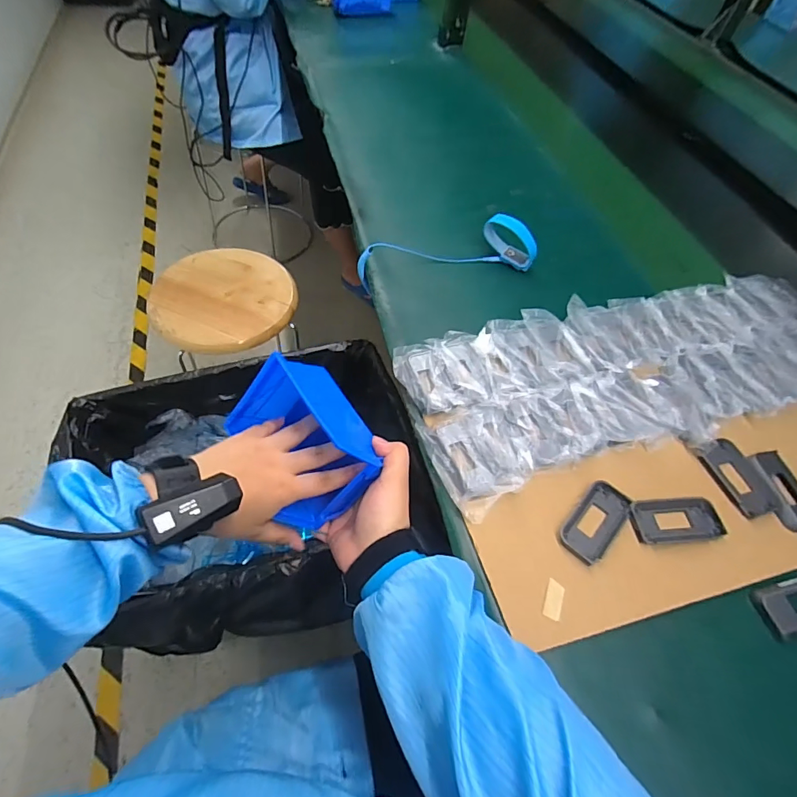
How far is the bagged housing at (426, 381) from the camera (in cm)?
48.1
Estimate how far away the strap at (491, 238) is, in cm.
58.2
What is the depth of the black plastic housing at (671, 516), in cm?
40.5
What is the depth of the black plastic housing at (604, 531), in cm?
40.2
